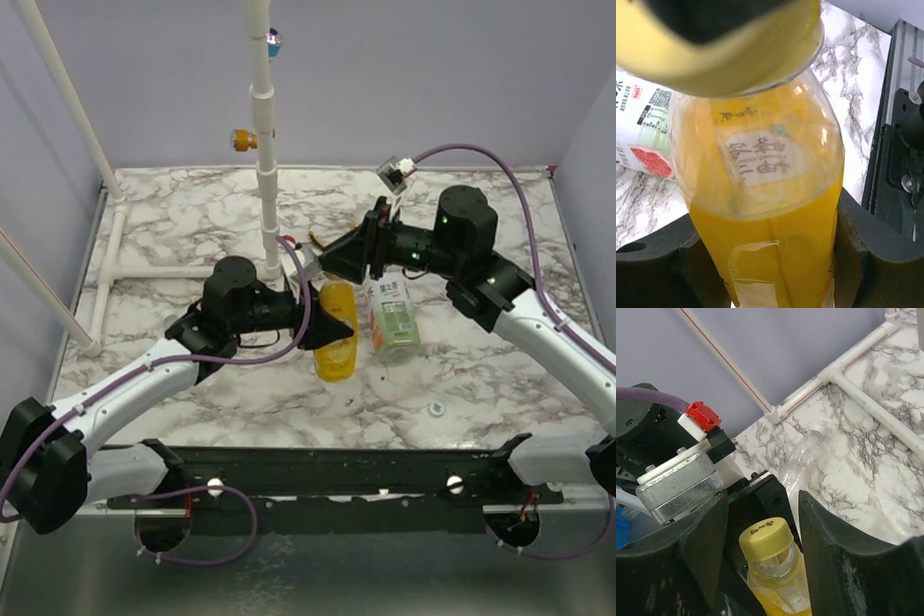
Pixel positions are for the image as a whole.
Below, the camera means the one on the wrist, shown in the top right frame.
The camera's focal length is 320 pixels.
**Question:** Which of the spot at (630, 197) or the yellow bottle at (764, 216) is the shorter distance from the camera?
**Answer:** the yellow bottle at (764, 216)

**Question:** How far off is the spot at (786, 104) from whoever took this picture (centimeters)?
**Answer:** approximately 7.2 cm

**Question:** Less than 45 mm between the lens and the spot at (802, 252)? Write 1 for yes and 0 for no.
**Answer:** 0

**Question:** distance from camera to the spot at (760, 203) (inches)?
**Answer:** approximately 3.1 in

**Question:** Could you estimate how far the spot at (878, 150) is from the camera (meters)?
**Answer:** approximately 0.486 m

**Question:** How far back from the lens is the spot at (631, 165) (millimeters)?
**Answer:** approximately 338 mm

